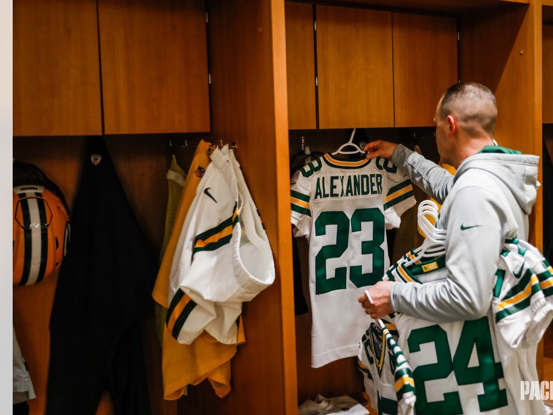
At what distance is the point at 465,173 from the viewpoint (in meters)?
1.72

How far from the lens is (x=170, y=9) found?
2205 mm

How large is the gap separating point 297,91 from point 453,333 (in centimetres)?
109

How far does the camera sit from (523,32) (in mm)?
2437

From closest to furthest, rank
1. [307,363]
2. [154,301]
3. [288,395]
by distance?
[288,395]
[154,301]
[307,363]

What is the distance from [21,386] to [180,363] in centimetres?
58

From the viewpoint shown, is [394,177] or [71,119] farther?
[394,177]

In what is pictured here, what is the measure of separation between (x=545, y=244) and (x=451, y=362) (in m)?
1.89

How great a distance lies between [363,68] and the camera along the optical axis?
2.39 meters

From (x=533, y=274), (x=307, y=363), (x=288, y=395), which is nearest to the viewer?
(x=533, y=274)

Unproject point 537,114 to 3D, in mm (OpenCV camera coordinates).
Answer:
(1097, -389, 2415)

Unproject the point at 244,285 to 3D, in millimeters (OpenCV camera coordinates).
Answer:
(-106, 261, 1964)

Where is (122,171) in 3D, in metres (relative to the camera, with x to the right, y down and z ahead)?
(-0.62, -0.15, 2.42)

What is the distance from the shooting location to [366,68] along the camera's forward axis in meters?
2.39

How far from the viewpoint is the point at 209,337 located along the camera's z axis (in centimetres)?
214

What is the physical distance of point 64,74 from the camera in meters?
2.04

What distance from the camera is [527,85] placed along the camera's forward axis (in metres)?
2.42

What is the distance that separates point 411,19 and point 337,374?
1.68m

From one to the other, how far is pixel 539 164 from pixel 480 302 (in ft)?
4.07

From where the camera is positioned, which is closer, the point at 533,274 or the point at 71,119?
the point at 533,274

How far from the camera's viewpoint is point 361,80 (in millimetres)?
2387

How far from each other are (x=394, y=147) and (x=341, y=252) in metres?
0.49
